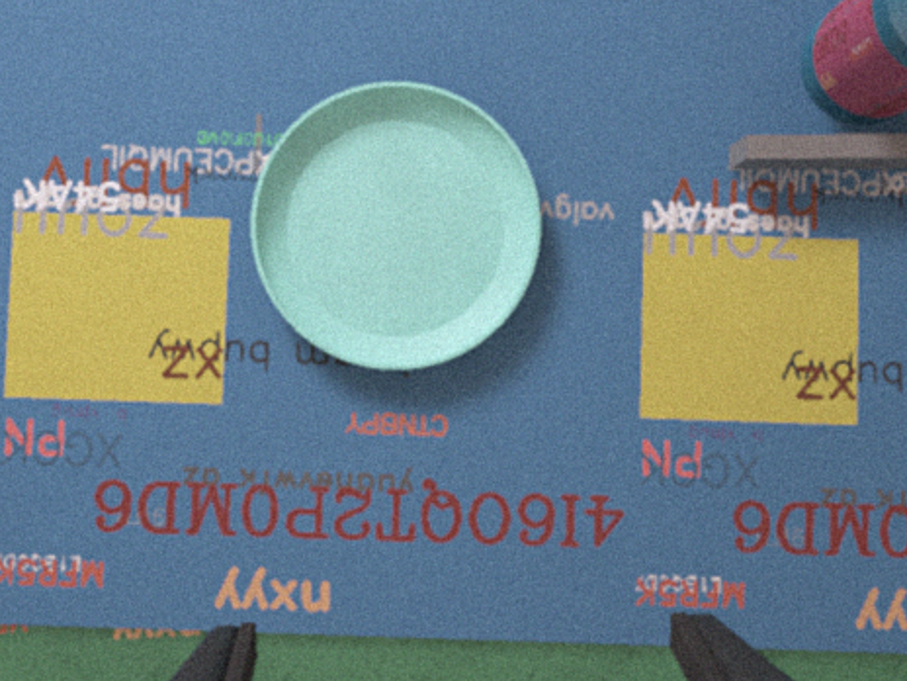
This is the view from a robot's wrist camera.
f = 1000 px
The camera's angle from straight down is 5°.
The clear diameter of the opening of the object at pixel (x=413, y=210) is 13.1 centimetres.
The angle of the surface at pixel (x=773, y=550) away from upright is 90°.
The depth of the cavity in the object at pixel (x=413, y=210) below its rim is 1.1 centimetres.
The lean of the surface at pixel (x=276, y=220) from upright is 63°.
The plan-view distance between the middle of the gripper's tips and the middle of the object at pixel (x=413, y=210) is 11.4 centimetres.
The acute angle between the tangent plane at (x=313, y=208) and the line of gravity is 90°.
